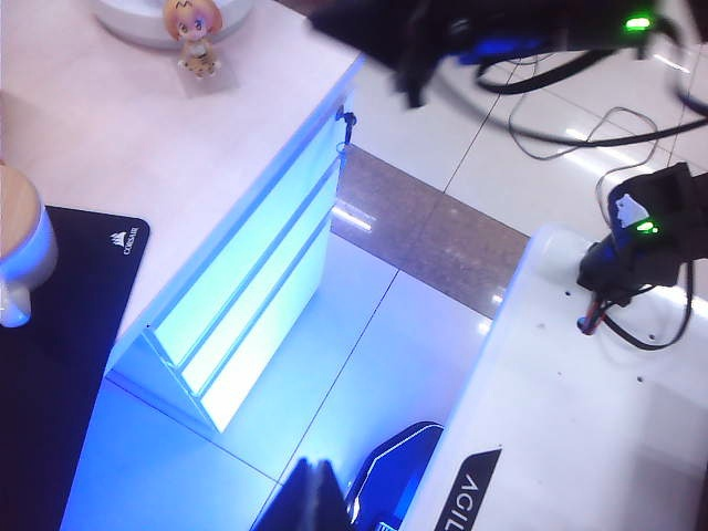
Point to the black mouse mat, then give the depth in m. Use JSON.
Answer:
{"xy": [66, 332], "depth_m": 0.432}

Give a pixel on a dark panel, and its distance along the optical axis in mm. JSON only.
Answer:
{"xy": [470, 487], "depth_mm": 422}

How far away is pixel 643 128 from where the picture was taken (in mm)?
1727

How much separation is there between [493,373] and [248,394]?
79.7 cm

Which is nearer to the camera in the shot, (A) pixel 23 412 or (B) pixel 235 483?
(A) pixel 23 412

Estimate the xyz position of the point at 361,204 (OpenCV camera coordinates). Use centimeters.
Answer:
(-0.6, -17.7, 141.7)

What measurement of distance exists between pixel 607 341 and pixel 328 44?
476 mm

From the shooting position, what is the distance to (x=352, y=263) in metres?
1.33

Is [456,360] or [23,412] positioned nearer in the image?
[23,412]

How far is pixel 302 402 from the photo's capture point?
1153 millimetres

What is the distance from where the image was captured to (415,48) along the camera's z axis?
0.28m

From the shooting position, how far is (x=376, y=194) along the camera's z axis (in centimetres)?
144.1

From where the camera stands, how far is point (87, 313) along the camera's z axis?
0.44m

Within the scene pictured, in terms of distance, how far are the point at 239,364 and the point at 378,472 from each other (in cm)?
39.6

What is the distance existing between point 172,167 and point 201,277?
0.388ft

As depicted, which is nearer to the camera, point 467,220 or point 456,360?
point 456,360

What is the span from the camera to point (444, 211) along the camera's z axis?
4.749ft

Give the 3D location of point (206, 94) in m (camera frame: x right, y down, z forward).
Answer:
(-0.178, -0.196, 0.573)

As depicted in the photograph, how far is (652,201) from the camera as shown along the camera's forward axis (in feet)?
1.38
